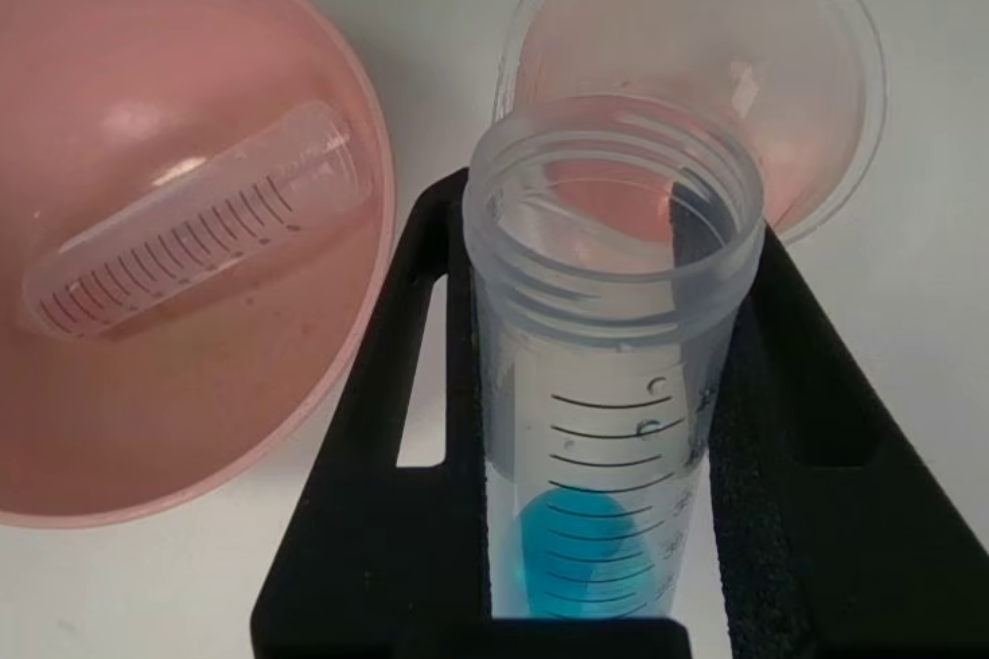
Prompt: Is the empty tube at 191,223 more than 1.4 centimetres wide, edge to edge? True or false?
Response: true

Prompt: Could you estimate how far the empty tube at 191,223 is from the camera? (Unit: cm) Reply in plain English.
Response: That's 24.1 centimetres.

